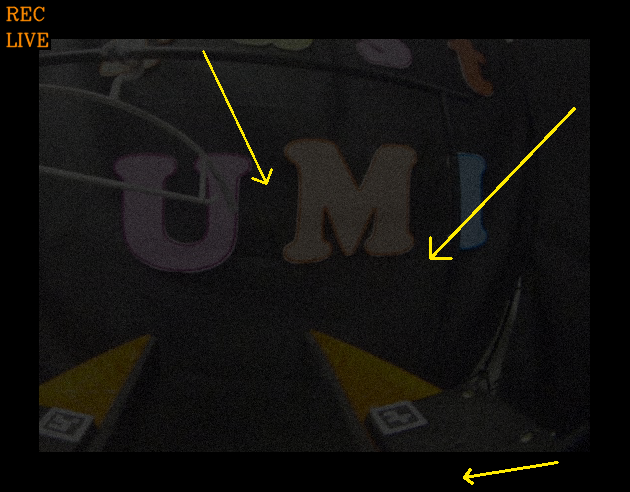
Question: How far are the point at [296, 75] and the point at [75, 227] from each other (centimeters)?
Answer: 67.6 centimetres.

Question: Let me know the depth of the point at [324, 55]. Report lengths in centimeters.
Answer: 70.1 centimetres.

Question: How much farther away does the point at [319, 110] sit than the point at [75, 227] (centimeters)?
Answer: 14.5 centimetres.

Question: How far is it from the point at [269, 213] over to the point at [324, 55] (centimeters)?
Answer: 50.9 centimetres.

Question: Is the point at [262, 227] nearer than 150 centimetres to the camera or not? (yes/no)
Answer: Yes.

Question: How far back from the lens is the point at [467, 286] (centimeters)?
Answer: 85.6 centimetres.

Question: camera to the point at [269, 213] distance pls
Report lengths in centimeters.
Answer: 67.2 centimetres.

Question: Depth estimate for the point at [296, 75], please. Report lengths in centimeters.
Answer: 67.4 centimetres.

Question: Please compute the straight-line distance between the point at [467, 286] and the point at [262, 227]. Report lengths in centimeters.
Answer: 63.3 centimetres.

